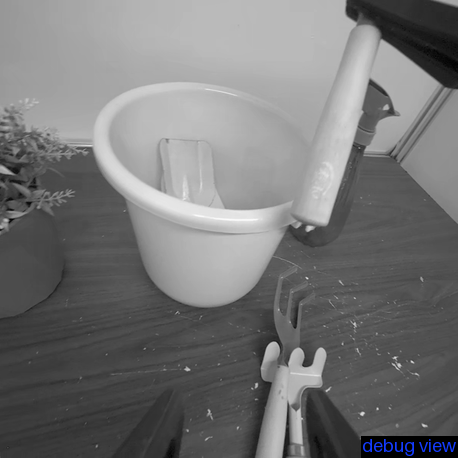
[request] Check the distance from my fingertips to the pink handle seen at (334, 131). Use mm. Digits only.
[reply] 136
